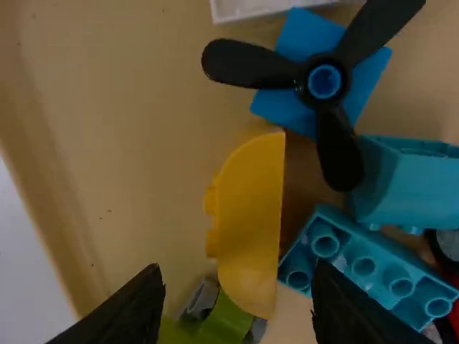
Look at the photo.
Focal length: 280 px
Prompt: Does a rightward nudge carry the black propeller @ <331, 79> away from the centre or toward the centre of the image?
Response: away from the centre

Prompt: If a robot asked for the item further left, in the camera's view, chose wrongly, which did it take, the black propeller @ <331, 79> or the curved yellow block @ <250, 223>?
Response: the black propeller

Prompt: If the photo were rotated 180 degrees, would the blue brick @ <366, 266> be to the right or left of the curved yellow block @ <250, 223>?
Response: left

Prompt: Would pulling the blue brick @ <366, 266> to the right bring it closer to the centre of the photo?
Response: no

